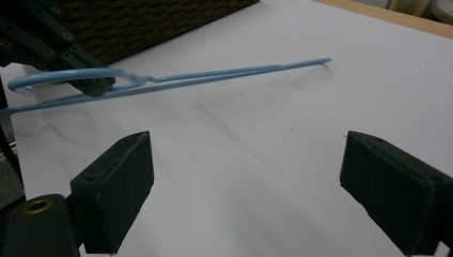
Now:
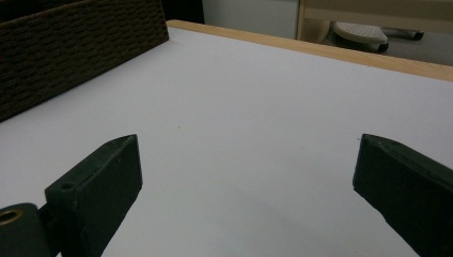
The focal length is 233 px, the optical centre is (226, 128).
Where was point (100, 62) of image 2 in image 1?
[182, 21]
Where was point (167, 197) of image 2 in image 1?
[289, 245]
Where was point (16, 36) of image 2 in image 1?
out of view
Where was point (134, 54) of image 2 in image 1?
[219, 14]
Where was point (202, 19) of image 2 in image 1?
out of view
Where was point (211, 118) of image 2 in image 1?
[336, 124]
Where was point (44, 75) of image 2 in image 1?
[120, 30]
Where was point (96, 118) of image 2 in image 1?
[178, 94]
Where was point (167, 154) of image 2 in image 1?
[279, 170]
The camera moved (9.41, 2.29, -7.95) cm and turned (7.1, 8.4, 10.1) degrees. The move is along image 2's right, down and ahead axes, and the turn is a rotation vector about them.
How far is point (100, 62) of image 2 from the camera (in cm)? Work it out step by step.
In image 1: (182, 21)
Lens distortion: small
Corrected for the turn = (182, 21) rotated by (-7.1, -8.4, -10.1) degrees = (133, 62)
Shift in x = 133 − 100 = 33 px
Pixels from centre = 133 − 226 = -93 px
Depth = (focal length × move right − pixels from centre × move ahead) ÷ shift = (233 × 9.41 − (-93) × (-7.95)) ÷ 33 = (2192.53 − 739.35) ÷ 33 = 1453.18 ÷ 33 = 44.0 cm
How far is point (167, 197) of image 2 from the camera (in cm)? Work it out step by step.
In image 1: (289, 245)
Lens distortion: small
Corrected for the turn = (289, 245) rotated by (-7.1, -8.4, -10.1) degrees = (279, 268)
Shift in x = 279 − 167 = 112 px
Pixels from centre = 279 − 226 = 53 px
Depth = (focal length × move right − pixels from centre × move ahead) ÷ shift = (233 × 9.41 − 53 × (-7.95)) ÷ 112 = (2192.53 − (-421.35)) ÷ 112 = 2613.88 ÷ 112 = 23.3 cm
